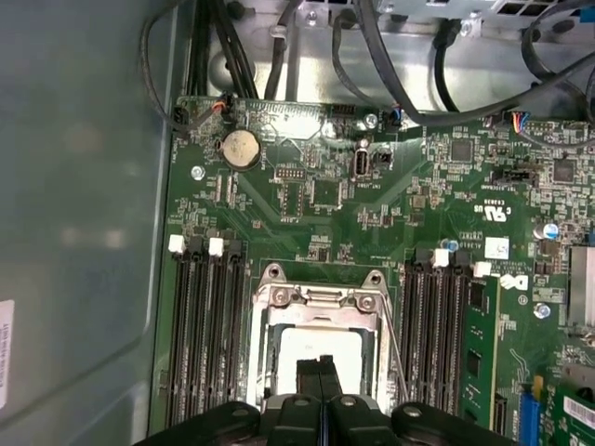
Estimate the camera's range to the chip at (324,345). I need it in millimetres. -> 193 millimetres.
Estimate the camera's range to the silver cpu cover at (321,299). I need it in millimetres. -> 196 millimetres.
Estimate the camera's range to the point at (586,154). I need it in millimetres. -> 205 millimetres.
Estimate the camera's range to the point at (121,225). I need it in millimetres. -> 161 millimetres.
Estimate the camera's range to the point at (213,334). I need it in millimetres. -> 199 millimetres.
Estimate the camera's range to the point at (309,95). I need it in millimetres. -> 221 millimetres.
